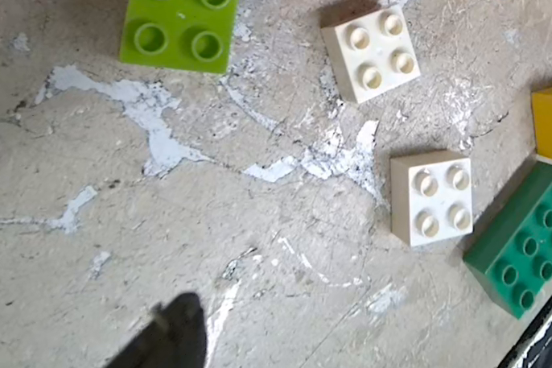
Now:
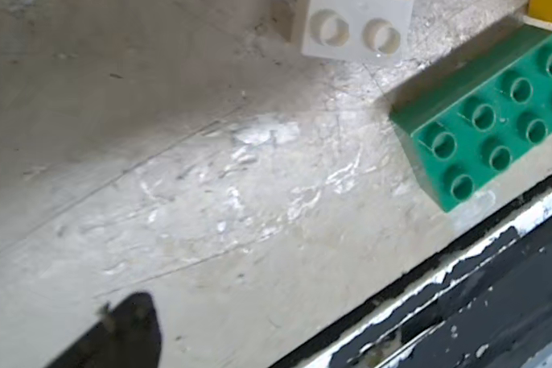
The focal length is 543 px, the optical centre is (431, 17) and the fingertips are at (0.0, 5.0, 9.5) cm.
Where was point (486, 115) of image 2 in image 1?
[531, 243]
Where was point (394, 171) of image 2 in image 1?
[473, 297]
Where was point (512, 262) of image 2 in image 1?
out of view
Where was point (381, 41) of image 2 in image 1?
[458, 219]
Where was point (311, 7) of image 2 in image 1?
[411, 213]
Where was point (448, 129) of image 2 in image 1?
[509, 262]
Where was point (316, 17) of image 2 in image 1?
[416, 219]
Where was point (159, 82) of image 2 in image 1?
[317, 290]
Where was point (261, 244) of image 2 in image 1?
out of view
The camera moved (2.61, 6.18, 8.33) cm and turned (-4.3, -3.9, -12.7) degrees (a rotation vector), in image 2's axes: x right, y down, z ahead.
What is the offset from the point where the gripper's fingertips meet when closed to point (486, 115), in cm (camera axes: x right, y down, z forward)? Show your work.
Match in image 1: (531, 243)
Lens distortion: small, but non-square pixels can throw off triangulation
Estimated depth ≈ 18.5 cm
Right of the camera ≈ 1.9 cm
Down from the camera ≈ 3.1 cm
From the fingertips = (right, down, depth) - fingertips = (1.9, 3.1, 18.5) - (0.0, 5.0, 9.5) = (1.9, -1.9, 9.0) cm
Between the fingers? no
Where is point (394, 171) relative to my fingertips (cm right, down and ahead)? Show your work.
Match in image 1: (473, 297)
Lens distortion: small, but non-square pixels can throw off triangulation
Estimated depth ≈ 19.5 cm
Right of the camera ≈ -1.3 cm
Down from the camera ≈ 5.2 cm
From the fingertips = (right, down, depth) - fingertips = (-1.3, 5.2, 19.5) - (0.0, 5.0, 9.5) = (-1.3, 0.2, 10.0) cm
Between the fingers? no
